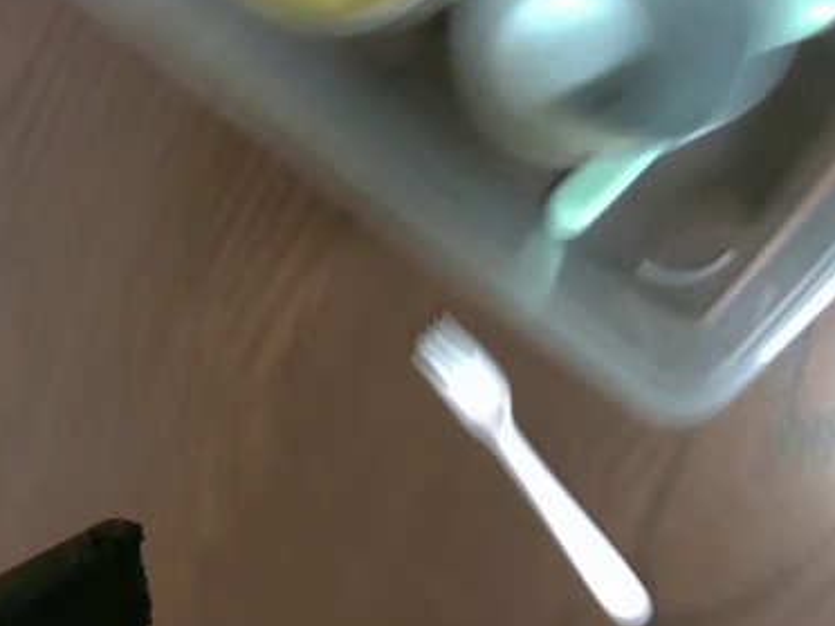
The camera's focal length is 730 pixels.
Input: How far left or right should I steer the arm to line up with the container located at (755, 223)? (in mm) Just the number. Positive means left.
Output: -111
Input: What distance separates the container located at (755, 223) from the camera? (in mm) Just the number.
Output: 296
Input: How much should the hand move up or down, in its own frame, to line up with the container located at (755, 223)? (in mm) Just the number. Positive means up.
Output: -28
